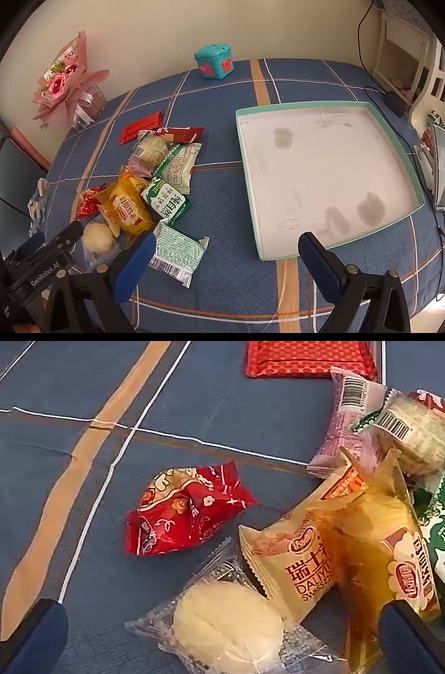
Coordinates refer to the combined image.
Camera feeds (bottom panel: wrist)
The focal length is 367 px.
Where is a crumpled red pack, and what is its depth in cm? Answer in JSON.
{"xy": [184, 515], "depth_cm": 21.3}
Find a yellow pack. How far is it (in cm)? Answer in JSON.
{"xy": [387, 559], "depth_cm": 16.0}
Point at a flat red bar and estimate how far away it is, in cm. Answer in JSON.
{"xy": [310, 357], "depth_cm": 31.4}
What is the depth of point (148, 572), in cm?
23.5
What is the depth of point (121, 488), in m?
0.272
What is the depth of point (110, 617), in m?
0.220
